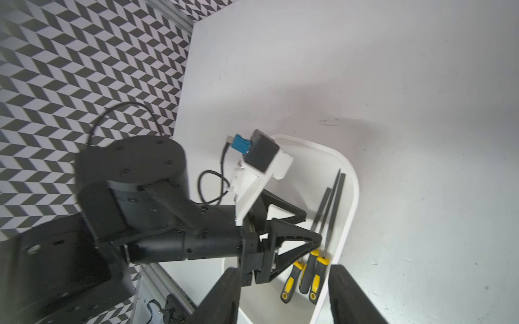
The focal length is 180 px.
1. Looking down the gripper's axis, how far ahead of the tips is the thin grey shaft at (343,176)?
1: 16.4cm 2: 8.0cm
1
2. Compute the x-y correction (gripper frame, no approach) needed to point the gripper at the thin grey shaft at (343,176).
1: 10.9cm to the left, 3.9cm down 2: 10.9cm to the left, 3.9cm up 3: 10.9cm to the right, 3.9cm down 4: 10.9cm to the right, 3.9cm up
3
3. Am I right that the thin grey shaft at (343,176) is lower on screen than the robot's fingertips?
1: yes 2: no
2
